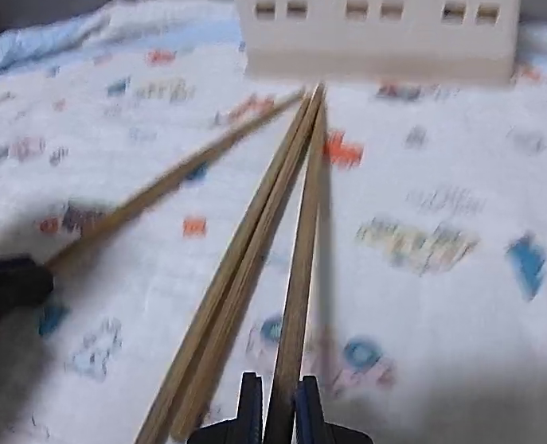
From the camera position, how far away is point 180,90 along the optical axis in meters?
0.342

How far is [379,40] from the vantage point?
0.978 ft

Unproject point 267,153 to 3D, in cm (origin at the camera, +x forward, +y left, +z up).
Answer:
(26.7, 0.3, 3.8)

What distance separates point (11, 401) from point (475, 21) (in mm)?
325

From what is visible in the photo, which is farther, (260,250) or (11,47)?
(11,47)

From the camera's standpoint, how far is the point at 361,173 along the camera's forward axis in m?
0.244

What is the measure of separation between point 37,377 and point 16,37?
466 millimetres

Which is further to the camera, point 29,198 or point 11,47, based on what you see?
point 11,47

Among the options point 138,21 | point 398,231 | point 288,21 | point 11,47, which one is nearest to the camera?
point 398,231

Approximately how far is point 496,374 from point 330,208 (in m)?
0.108

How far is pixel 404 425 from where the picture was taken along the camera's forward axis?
0.473 ft

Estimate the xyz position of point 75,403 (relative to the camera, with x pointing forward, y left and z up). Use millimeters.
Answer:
(165, 75, -67)

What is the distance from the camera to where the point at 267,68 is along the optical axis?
0.337 m

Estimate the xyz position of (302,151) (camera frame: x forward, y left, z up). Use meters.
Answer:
(0.261, -0.015, 0.038)

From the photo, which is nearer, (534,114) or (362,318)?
(362,318)

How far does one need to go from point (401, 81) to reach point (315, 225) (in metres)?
0.159

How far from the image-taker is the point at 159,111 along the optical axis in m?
0.322

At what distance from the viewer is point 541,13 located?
36.1cm

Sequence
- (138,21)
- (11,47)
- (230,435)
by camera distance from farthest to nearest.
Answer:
(11,47), (138,21), (230,435)

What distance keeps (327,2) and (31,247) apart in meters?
0.228

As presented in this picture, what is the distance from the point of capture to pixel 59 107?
1.179 ft

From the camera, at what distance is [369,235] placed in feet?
0.689

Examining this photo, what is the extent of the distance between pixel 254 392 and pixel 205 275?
0.098 m
